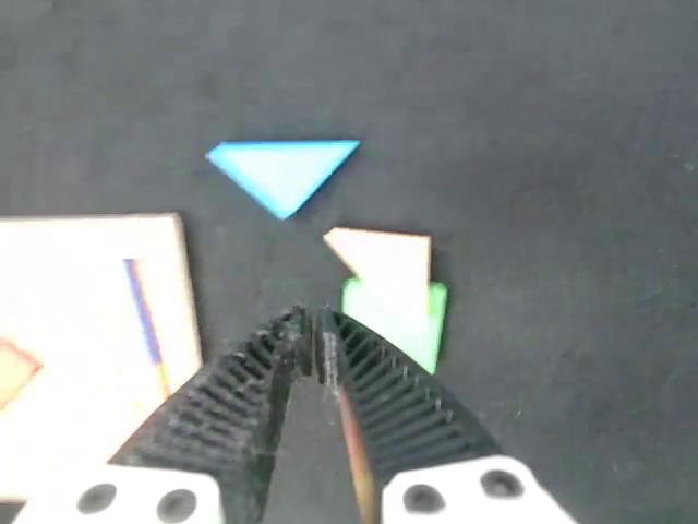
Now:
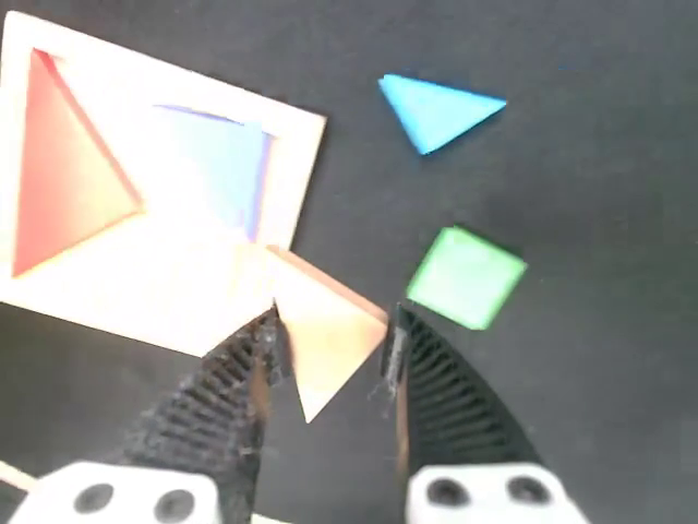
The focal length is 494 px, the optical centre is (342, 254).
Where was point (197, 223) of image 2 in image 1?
[100, 366]
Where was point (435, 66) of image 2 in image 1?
[260, 124]
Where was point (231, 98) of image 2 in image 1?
[77, 236]
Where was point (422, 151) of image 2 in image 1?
[286, 214]
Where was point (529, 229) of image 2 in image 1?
[442, 250]
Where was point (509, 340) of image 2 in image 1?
[479, 373]
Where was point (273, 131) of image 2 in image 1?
[133, 255]
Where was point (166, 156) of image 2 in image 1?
[42, 314]
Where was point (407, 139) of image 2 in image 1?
[267, 207]
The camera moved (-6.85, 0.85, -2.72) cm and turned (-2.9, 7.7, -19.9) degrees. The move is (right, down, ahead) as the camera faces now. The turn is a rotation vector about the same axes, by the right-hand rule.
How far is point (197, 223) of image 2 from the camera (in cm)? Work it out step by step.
Same point in image 1: (100, 366)
Lens distortion: small
Corrected for the turn = (100, 366) rotated by (2.9, -7.7, 19.9) degrees = (-8, 241)
Disparity in x = -8 − 197 = -205 px
Pixels from centre = -8 − 342 = -350 px
Depth = (focal length × move right − pixels from centre × move ahead) ÷ disparity = (494 × (-6.85) − (-350) × (-2.72)) ÷ (-205) = (-3383.9 − 952) ÷ (-205) = -4335.9 ÷ (-205) = 21.2 cm
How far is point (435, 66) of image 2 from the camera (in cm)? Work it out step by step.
Same point in image 1: (260, 124)
Lens distortion: small
Corrected for the turn = (260, 124) rotated by (2.9, -7.7, 19.9) degrees = (246, 61)
Disparity in x = 246 − 435 = -189 px
Pixels from centre = 246 − 342 = -96 px
Depth = (focal length × move right − pixels from centre × move ahead) ÷ disparity = (494 × (-6.85) − (-96) × (-2.72)) ÷ (-189) = (-3383.9 − 261.12) ÷ (-189) = -3645.02 ÷ (-189) = 19.3 cm
